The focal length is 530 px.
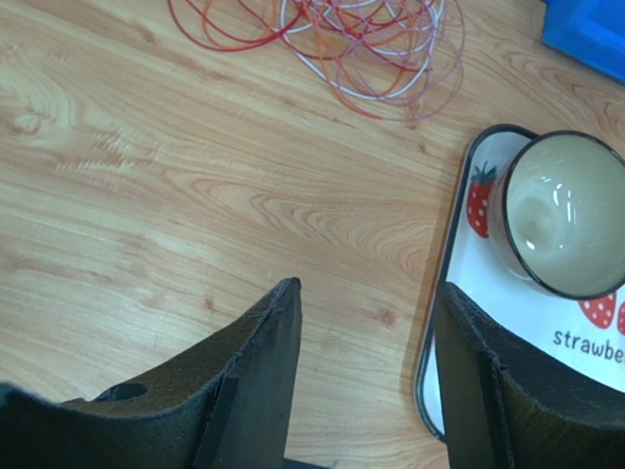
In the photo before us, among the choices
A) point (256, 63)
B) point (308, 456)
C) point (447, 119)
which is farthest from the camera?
point (447, 119)

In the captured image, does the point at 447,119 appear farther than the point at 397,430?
Yes

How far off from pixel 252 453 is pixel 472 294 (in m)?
0.36

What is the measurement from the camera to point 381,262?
40.8cm

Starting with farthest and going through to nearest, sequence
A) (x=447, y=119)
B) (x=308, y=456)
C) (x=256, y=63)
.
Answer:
(x=447, y=119) > (x=256, y=63) > (x=308, y=456)

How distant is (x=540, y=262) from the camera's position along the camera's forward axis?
1.354 ft

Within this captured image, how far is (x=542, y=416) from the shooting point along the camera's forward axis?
0.190 feet

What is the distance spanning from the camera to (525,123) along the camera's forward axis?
1.490 feet

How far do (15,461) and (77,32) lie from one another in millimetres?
405

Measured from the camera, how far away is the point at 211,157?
39.1 centimetres

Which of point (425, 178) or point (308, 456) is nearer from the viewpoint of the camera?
point (308, 456)

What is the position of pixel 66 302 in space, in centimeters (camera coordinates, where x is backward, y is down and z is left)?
(-35.9, 4.4, 15.8)

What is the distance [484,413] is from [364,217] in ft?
1.09

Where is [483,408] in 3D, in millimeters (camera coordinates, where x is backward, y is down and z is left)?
(-81, 27, -27)

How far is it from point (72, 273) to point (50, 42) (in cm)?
16.0

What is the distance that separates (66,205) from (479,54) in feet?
1.15

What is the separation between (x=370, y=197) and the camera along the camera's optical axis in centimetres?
41.3

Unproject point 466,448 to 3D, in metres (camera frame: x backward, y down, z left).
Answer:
(-0.095, 0.040, -0.029)

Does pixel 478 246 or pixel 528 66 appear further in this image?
pixel 528 66

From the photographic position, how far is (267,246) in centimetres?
39.1

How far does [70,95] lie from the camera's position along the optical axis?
1.235ft

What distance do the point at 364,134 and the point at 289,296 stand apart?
1.008ft

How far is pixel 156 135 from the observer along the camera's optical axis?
385 mm
